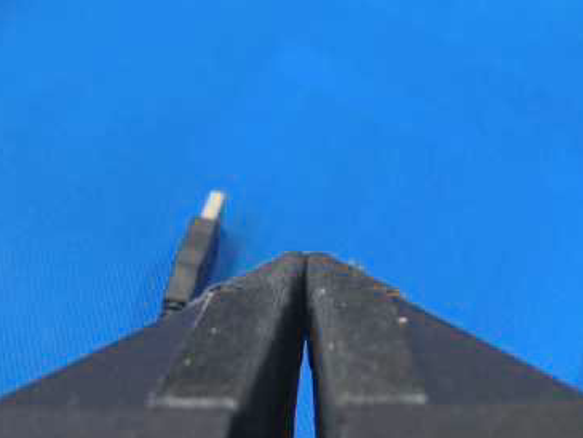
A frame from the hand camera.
What's the camera's distance to the plug seen at (x=197, y=251)?
A: 13 centimeters
B: 27 centimeters

B: 27 centimeters

What's the camera's distance to the spot at (x=5, y=151)?
A: 50 centimeters
B: 30 centimeters
C: 11 centimeters
D: 18 centimeters

B: 30 centimeters

What's the camera's distance to the spot at (x=379, y=349)?
A: 6 centimeters
B: 3 centimeters
C: 10 centimeters
D: 2 centimeters

C: 10 centimeters

What's the camera's distance to the spot at (x=154, y=342)?
A: 17 centimeters
B: 10 centimeters

B: 10 centimeters

What's the camera's distance to the spot at (x=553, y=63)?
A: 36 centimeters
B: 24 centimeters

A: 36 centimeters

What's the camera's distance to the spot at (x=5, y=147)?
A: 14 centimeters
B: 30 centimeters
C: 3 centimeters
D: 6 centimeters

B: 30 centimeters

What depth does the camera see the spot at (x=155, y=170) at?
A: 50 centimeters
B: 30 centimeters
C: 138 centimeters
D: 83 centimeters

B: 30 centimeters

